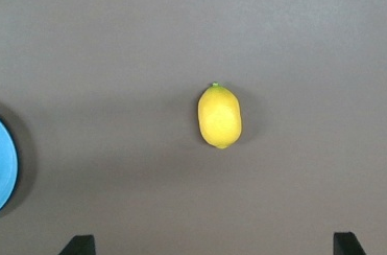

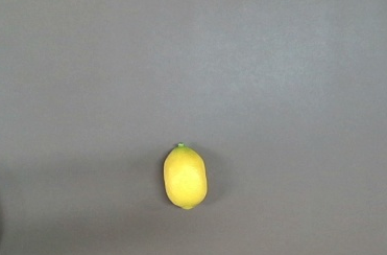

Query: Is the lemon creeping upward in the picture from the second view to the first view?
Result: yes
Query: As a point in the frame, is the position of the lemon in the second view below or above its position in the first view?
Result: below
